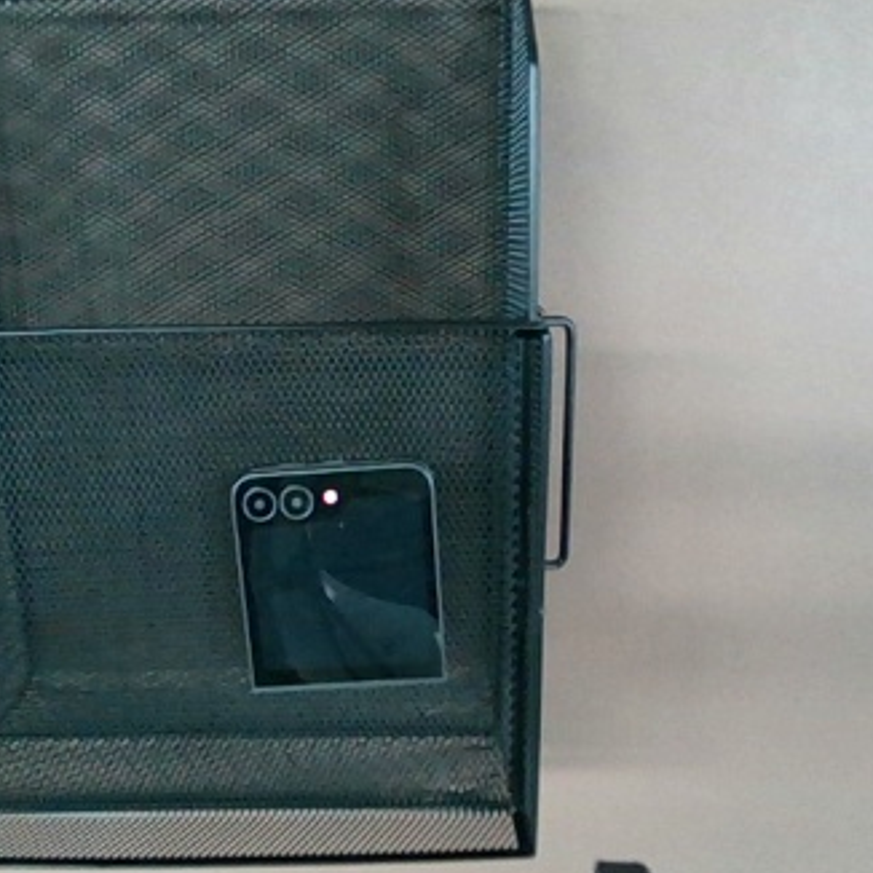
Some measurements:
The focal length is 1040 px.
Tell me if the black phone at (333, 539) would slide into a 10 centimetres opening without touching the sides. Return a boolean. True
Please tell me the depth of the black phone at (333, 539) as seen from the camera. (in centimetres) Around 36.9 centimetres
